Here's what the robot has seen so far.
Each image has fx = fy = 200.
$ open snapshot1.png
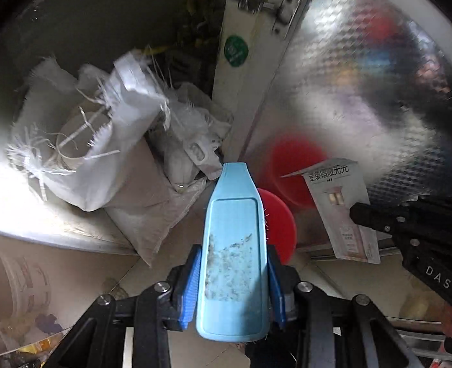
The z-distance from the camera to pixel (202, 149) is 451 millimeters.
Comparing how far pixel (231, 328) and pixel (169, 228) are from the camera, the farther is pixel (169, 228).
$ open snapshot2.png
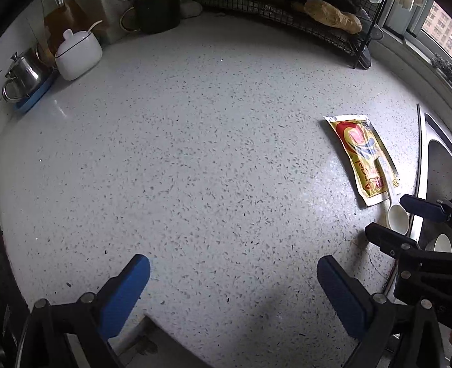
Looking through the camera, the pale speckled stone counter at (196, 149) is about 162 millimeters away.
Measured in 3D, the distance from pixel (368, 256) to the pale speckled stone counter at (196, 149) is 171 millimeters.
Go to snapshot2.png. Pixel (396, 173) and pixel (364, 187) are 60 millimeters apart.
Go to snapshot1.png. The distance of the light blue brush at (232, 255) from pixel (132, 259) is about 592 millimeters.
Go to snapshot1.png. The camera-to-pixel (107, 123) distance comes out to 152 millimeters.
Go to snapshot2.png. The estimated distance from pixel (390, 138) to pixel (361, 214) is 122 millimeters.
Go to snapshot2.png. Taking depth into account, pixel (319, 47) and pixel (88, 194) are 388 millimeters apart.
